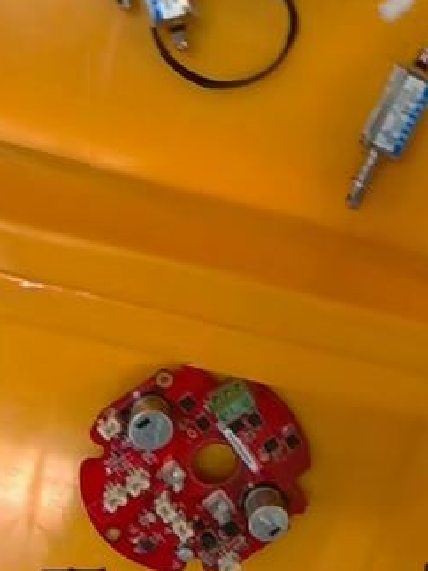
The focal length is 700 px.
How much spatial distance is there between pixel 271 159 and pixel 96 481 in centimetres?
14.4

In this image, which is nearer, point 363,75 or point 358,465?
point 363,75

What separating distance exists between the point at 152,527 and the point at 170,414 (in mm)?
53

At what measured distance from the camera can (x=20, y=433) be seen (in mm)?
291

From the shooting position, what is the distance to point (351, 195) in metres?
0.244

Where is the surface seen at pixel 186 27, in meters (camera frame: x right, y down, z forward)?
(-0.009, -0.088, 0.235)

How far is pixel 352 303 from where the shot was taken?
0.202 m

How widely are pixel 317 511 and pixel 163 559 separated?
0.068 meters

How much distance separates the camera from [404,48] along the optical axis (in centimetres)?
23.3

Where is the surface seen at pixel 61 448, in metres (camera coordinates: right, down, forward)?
(-0.062, 0.066, 0.292)

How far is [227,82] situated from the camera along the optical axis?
0.783 feet

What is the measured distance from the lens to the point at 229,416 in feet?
0.894

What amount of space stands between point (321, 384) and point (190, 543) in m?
0.121

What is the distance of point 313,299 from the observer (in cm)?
19.9

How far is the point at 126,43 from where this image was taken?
237mm

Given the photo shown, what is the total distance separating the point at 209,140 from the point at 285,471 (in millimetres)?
139

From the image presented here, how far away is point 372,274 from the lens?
9.04 inches

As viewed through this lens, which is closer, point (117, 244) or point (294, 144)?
point (117, 244)

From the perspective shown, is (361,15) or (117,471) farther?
(117,471)

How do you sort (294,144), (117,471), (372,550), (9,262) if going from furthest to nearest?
(372,550) → (117,471) → (294,144) → (9,262)

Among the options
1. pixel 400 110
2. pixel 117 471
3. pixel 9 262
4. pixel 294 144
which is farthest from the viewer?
pixel 117 471

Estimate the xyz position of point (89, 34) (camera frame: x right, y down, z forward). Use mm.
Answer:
(-42, -85, 237)

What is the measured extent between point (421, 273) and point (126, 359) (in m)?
0.118
